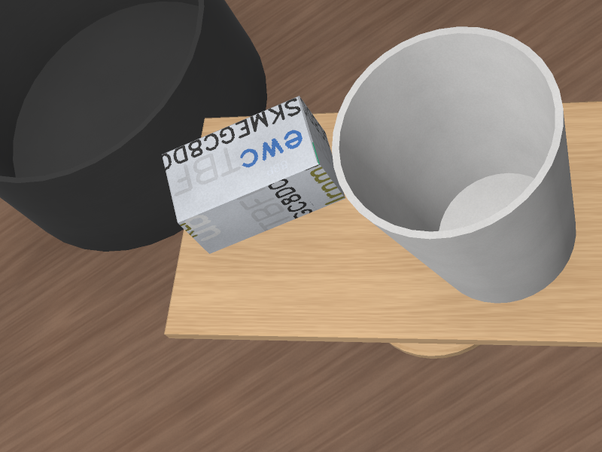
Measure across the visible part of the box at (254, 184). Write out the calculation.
Actual size ~ 5.2 cm
Edges: (230, 125), (272, 228)
Size in pixels = sqrt((272 - 230)**2 + (228 - 125)**2) = 111 px
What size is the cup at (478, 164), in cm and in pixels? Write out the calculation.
Actual size ~ 8.8 cm
Edges: (338, 180), (567, 155)
Size in pixels = sqrt((567 - 338)**2 + (180 - 155)**2) = 230 px
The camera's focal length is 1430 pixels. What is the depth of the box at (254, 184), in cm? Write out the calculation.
Depth = focal length * actual size / size in pixels = 1430 * 5.2 / 111 = 67.0 cm
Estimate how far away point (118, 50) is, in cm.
85.8
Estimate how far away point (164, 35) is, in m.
0.850
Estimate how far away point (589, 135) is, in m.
0.639
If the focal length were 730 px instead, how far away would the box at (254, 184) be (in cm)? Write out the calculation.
Depth = focal length * actual size / size in pixels = 730 * 5.2 / 111 = 34.2 cm
